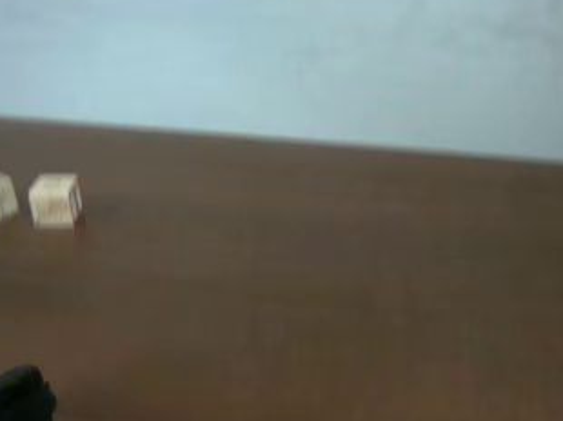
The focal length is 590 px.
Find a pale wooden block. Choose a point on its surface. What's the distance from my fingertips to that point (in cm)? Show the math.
Where the fingertips would meet: at (327, 399), depth ≈ 9.5 cm
Pale wooden block: at (53, 195), depth ≈ 46.0 cm
Ahead = object depth - fingertip depth = 46.0 - 9.5 = 36.5 cm
Right of the fingertips ≈ -21.6 cm
Down from the fingertips ≈ -2.5 cm
Total distance = √(ahead² + right² + down²) = √(36.5² + (-21.6)² + (-2.5)²) = 42.5 cm
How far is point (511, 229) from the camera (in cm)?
49.0
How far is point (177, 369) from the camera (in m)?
0.34
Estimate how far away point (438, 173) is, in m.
0.58
